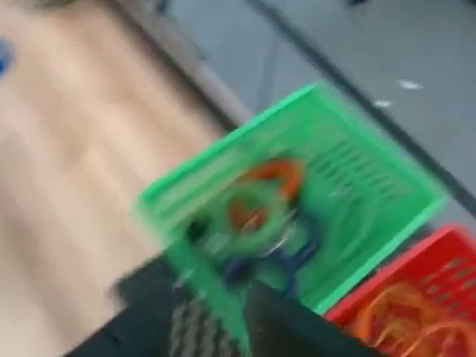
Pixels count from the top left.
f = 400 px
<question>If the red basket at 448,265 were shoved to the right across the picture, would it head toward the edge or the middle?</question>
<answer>the edge</answer>
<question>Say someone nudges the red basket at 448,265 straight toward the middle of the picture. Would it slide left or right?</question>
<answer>left</answer>
